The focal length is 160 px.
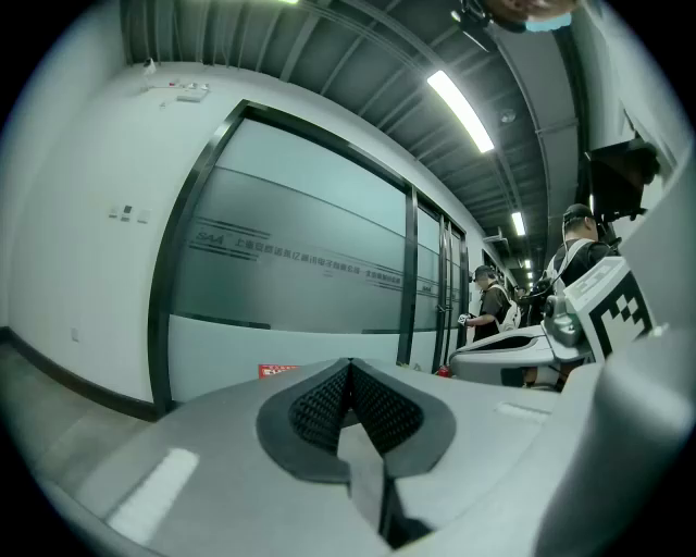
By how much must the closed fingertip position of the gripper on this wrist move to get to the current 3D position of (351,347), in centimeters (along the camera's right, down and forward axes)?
(2.6, 55.3, 127.1)

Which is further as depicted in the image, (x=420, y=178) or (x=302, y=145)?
(x=420, y=178)

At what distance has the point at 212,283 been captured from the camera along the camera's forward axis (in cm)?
87.1

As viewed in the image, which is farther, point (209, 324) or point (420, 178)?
point (420, 178)

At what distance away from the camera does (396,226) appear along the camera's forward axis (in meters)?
1.771

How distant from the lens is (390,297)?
165.2 centimetres

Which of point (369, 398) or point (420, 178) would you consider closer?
point (369, 398)

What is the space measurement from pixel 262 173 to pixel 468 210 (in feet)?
13.625

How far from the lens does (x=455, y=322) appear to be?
92.73 inches

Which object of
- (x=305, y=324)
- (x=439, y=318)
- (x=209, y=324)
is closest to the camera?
(x=209, y=324)

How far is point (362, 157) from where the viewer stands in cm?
151.6

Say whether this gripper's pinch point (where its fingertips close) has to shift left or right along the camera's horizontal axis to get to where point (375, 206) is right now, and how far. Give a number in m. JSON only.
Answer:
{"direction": "right", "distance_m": 0.282}

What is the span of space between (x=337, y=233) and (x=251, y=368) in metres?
1.230

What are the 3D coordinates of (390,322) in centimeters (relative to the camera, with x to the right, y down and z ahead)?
(44.3, 45.3, 163.5)

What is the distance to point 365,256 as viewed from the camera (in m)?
1.513

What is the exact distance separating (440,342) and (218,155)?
3158mm

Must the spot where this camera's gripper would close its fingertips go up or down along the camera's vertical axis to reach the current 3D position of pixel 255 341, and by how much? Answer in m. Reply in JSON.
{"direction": "down", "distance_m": 0.370}

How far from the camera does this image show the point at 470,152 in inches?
73.57

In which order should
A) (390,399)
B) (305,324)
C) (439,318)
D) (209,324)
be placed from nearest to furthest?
(390,399) → (209,324) → (305,324) → (439,318)

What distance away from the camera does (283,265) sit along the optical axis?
1.123m

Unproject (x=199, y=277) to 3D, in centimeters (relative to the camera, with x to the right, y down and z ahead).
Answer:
(-93.2, -0.6, 82.6)

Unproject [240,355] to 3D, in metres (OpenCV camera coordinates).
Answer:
(-0.717, 0.512, 0.928)

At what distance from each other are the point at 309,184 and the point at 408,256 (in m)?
1.296

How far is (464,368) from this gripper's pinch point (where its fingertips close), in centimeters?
10.8

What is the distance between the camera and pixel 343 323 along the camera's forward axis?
4.427 feet

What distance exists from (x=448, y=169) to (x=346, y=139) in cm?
207.1

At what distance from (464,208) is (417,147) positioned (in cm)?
192.2
